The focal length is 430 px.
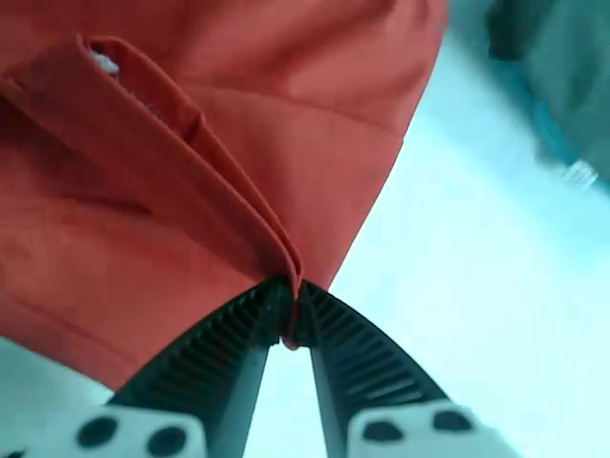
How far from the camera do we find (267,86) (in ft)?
0.57

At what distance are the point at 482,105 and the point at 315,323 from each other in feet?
0.48

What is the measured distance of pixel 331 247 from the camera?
187 mm

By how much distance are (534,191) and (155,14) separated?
0.19 meters

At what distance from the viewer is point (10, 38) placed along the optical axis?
15.7cm

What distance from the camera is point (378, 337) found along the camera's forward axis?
103 millimetres

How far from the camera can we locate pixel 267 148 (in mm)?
176

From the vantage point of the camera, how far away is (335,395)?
8.6 centimetres

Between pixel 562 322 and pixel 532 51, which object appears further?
pixel 562 322

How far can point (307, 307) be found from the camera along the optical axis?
0.391 feet

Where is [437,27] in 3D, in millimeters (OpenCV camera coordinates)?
(53, -88, 188)

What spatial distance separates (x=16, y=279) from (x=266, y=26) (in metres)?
0.14

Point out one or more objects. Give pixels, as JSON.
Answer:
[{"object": "red shirt", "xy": [192, 143]}]

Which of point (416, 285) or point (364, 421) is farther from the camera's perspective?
point (416, 285)

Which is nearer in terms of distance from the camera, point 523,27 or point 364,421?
point 364,421

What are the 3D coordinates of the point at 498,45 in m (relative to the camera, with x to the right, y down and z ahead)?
(0.071, -0.071, 0.166)

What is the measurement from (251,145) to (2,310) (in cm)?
11.9

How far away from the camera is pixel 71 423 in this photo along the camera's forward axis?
7.2 centimetres
